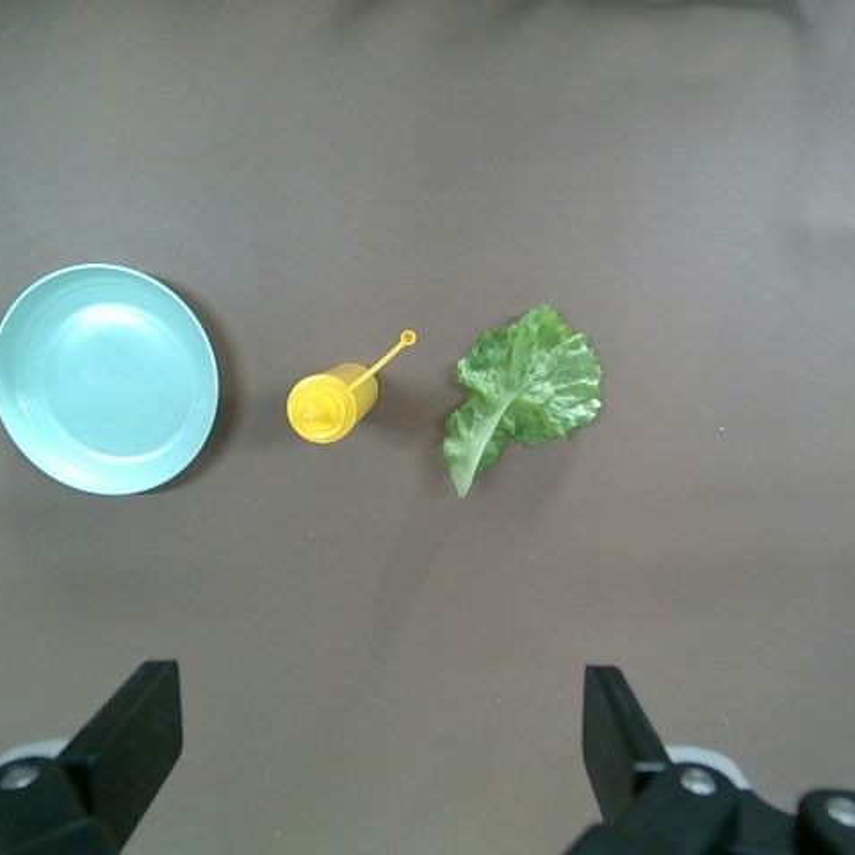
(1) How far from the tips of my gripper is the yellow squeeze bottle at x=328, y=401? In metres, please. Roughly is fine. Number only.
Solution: 0.31
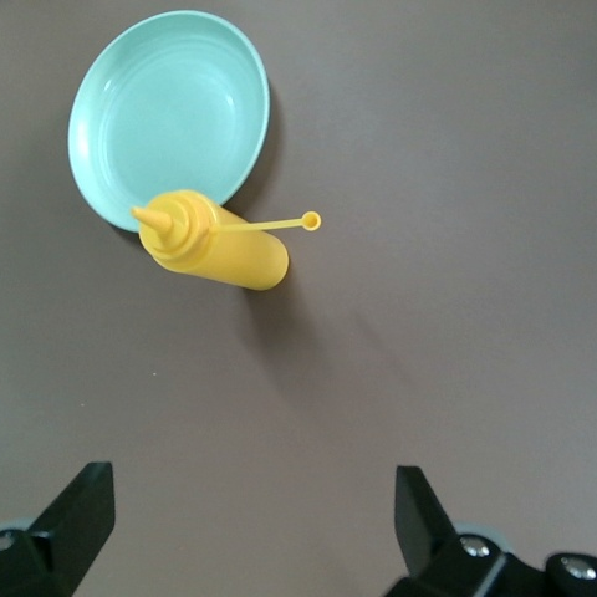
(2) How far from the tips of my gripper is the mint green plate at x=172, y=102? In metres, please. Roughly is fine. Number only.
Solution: 0.38
